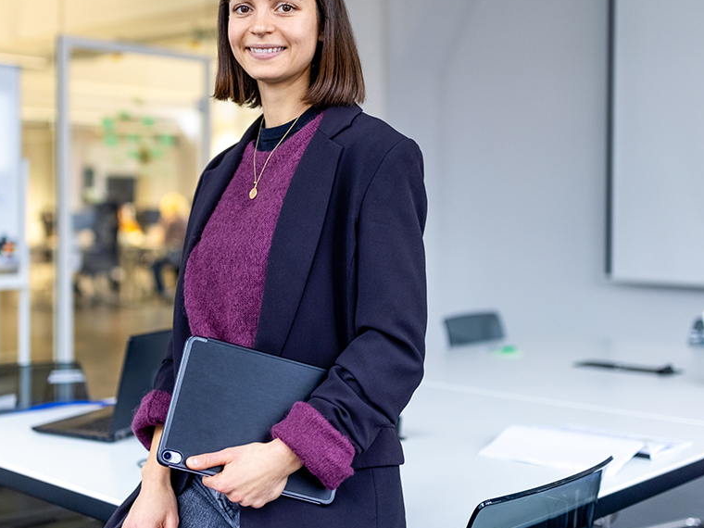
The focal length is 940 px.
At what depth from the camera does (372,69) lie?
20.8ft

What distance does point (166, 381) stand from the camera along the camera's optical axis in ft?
5.05

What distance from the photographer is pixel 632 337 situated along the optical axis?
6.46m

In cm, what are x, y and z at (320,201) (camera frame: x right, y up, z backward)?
(-4, 9, -130)

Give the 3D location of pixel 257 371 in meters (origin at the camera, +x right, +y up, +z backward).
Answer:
(-0.13, -0.14, -1.26)

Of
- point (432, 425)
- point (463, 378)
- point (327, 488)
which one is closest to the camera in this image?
point (327, 488)

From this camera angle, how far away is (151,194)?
5.89 metres

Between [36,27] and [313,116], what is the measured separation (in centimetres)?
415

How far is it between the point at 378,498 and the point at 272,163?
1.65ft

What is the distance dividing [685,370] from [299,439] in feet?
8.79

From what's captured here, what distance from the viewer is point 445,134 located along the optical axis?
7370mm

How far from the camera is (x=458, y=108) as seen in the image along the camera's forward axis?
7263 millimetres

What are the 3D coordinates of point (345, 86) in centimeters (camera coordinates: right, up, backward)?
(-1, 26, -139)

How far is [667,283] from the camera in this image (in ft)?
20.3

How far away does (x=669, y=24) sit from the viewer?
5.97m

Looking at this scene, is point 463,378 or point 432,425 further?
point 463,378

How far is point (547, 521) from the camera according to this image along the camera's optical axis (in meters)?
1.67

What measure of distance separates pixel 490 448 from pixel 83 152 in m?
3.82

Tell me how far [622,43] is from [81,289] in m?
3.76

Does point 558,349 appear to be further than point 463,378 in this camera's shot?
Yes

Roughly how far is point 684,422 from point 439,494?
1.04 meters

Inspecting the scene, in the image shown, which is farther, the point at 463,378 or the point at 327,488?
the point at 463,378

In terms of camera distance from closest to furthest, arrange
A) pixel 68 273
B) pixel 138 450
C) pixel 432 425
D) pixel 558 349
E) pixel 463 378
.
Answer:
1. pixel 138 450
2. pixel 432 425
3. pixel 463 378
4. pixel 558 349
5. pixel 68 273
